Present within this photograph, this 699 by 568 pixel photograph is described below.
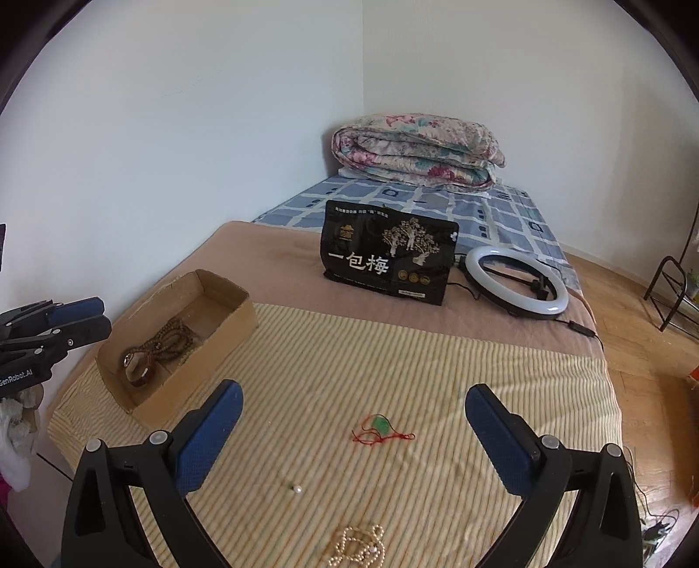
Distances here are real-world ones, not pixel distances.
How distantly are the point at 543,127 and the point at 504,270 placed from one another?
1.229 meters

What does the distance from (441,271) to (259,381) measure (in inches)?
12.86

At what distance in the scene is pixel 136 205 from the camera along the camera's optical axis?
0.423 meters

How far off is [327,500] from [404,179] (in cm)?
115.8

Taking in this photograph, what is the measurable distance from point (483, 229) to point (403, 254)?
1.565 feet

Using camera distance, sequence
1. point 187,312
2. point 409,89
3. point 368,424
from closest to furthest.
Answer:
point 368,424 → point 187,312 → point 409,89

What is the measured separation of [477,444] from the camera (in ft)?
0.865

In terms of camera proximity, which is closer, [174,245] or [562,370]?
[562,370]

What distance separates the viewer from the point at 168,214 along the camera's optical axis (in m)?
0.518

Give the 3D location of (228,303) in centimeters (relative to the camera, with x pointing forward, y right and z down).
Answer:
(43.6, -21.5, 0.0)

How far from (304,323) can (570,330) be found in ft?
1.659

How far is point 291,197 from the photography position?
0.991 m

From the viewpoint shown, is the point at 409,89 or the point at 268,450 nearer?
the point at 268,450

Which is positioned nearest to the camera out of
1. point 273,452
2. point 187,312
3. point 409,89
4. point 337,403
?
point 273,452

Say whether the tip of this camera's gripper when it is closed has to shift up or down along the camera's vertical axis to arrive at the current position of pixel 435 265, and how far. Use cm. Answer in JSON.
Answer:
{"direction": "up", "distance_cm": 9.8}

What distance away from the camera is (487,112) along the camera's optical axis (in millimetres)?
1062

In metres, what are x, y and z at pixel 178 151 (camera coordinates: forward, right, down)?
(0.474, -0.421, -0.367)

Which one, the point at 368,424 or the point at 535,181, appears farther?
the point at 535,181

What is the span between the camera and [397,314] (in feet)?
1.457

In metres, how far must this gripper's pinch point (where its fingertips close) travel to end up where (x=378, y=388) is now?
0.223

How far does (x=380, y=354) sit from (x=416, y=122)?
990 mm

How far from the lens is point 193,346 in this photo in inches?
14.74

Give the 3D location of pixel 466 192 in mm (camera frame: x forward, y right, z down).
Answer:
(1010, 495, -478)

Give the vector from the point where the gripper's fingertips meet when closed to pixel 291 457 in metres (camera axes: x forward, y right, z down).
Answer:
(0.134, -0.069, 0.138)

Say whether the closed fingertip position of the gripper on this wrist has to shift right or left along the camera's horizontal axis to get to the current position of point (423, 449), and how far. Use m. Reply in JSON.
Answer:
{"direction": "right", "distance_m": 0.081}

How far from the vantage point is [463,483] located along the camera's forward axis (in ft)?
0.758

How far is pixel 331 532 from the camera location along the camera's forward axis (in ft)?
0.648
